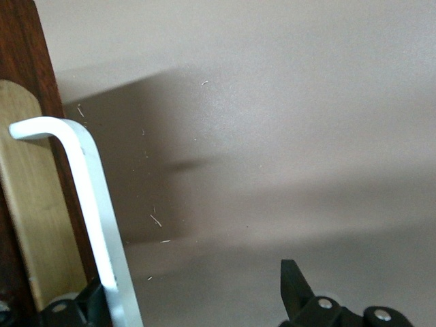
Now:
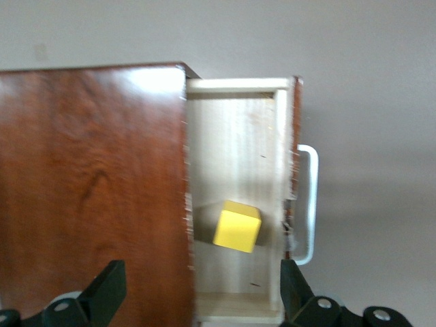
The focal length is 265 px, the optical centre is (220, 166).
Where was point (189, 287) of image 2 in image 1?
out of view
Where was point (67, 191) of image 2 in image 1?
out of view
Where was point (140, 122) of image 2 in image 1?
out of view
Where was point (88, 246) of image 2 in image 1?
out of view
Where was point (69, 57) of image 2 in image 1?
out of view
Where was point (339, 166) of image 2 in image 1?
[286, 157]
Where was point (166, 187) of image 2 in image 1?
out of view
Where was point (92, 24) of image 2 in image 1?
out of view
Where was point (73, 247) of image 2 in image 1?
out of view
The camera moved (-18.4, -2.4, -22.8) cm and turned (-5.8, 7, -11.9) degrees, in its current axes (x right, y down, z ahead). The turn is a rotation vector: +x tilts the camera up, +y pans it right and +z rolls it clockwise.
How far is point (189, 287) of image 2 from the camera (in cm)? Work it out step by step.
Same point in image 1: out of view, so can't triangulate
Depth by eye ≈ 31.5 cm
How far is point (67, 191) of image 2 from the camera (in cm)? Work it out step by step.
Same point in image 1: out of view, so can't triangulate
Depth by eye ≈ 30.6 cm
